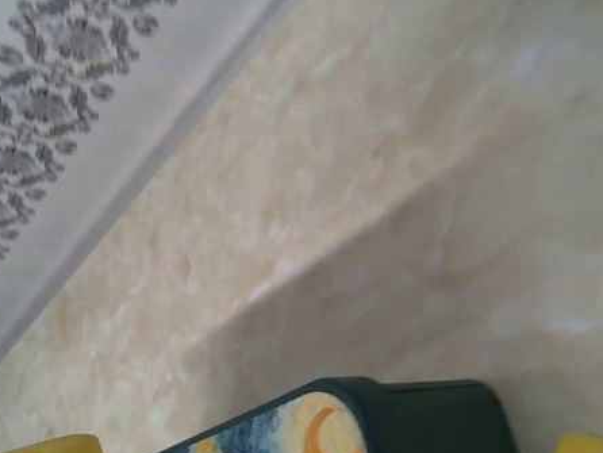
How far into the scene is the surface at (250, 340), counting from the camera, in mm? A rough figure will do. 276 millimeters, roughly.
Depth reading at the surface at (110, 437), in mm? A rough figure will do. Close to 366 millimeters.
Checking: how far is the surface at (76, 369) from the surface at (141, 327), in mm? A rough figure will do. My estimate is 104 millimeters.
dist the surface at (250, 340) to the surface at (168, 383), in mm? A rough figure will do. That's roughly 82 millimeters.
